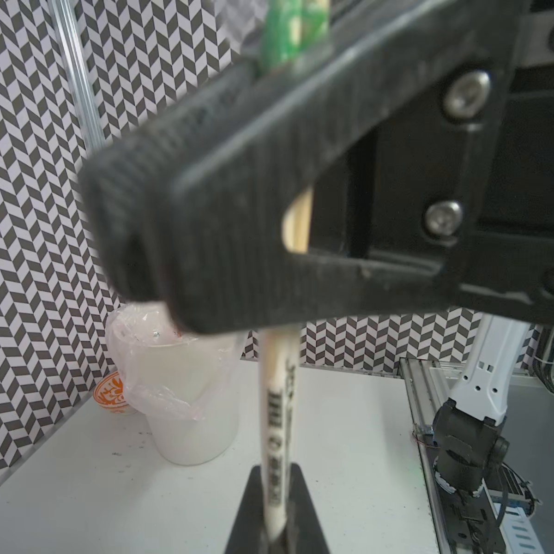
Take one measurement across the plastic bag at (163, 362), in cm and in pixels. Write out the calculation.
Actual size ≈ 18.9 cm
Edges: (107, 342), (229, 386)
Size in pixels = sqrt((229 - 107)^2 + (386 - 342)^2) = 130 px
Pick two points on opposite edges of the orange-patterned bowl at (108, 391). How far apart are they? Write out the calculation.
Actual size ≈ 7.4 cm
Edges: (103, 379), (118, 412)
Size in pixels = sqrt((118 - 103)^2 + (412 - 379)^2) = 36 px
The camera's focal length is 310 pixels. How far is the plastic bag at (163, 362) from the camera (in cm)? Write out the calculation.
Distance from the camera = focal length * actual size / size in pixels = 310 * 18.9 / 130 = 45.1 cm
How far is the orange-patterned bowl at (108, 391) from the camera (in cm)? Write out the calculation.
Distance from the camera = focal length * actual size / size in pixels = 310 * 7.4 / 36 = 63.7 cm
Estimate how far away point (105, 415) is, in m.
0.633
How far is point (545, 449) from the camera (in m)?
0.527
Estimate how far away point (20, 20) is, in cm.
52.2
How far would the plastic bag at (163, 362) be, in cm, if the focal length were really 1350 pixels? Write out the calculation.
Distance from the camera = focal length * actual size / size in pixels = 1350 * 18.9 / 130 = 196.3 cm
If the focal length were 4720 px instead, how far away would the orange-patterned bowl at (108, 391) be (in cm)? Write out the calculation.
Distance from the camera = focal length * actual size / size in pixels = 4720 * 7.4 / 36 = 970.2 cm
